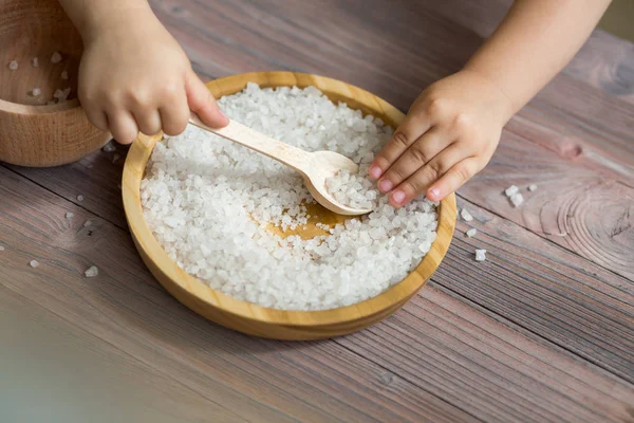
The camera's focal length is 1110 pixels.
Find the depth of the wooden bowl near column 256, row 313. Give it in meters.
About 0.671 meters
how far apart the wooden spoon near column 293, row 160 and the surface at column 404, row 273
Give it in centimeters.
About 10.6 centimeters
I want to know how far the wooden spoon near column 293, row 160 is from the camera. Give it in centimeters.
About 73.0 centimeters
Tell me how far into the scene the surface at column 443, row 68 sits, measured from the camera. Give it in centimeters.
About 85.8 centimeters
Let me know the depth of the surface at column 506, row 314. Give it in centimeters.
About 74.1 centimeters
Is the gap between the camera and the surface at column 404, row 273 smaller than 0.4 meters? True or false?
False
